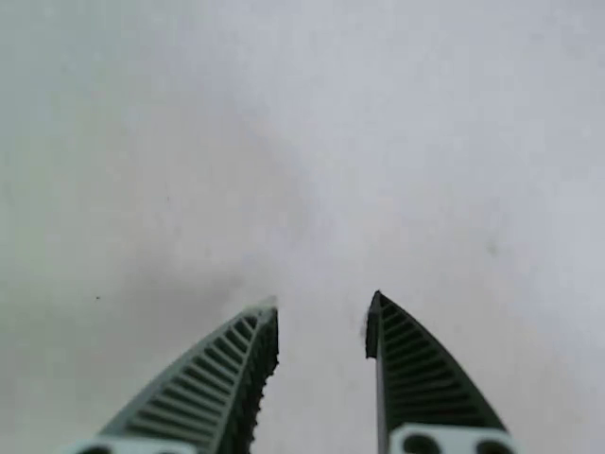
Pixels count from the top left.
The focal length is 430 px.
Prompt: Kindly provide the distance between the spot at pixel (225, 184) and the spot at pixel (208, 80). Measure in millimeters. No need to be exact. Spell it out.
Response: Thirty-six millimetres.

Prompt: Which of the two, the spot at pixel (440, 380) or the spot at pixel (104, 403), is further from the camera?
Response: The spot at pixel (104, 403).

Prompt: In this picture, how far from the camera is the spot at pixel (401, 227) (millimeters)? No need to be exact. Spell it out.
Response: One hundred sixty millimetres.

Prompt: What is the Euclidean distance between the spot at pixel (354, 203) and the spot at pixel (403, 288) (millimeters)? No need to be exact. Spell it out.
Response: Thirty-seven millimetres.

